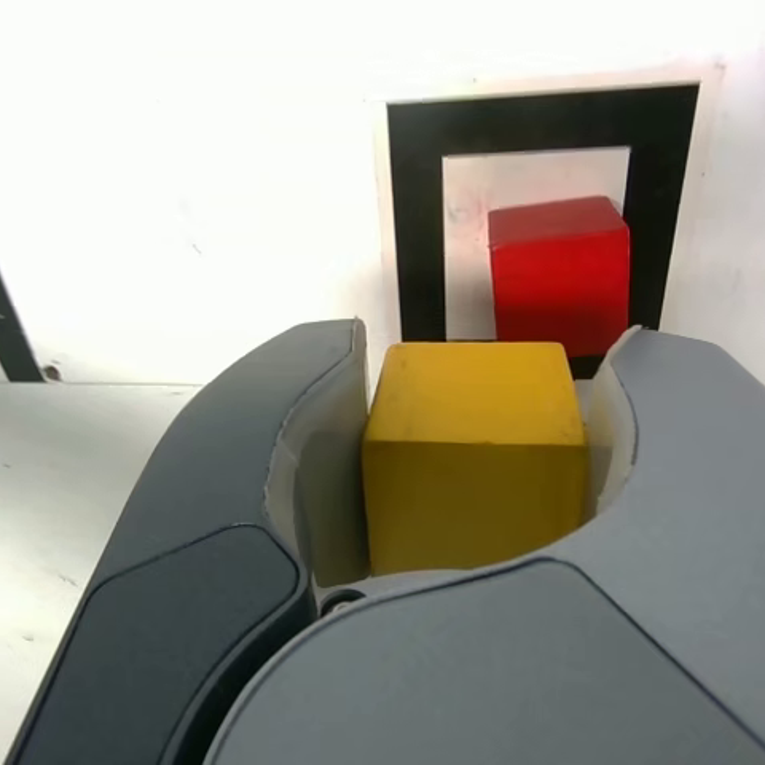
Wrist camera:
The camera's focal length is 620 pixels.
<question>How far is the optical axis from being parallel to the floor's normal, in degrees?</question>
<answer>32</answer>
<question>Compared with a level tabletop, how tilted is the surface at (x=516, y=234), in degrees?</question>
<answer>89</answer>
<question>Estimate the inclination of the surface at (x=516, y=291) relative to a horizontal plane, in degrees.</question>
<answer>2</answer>
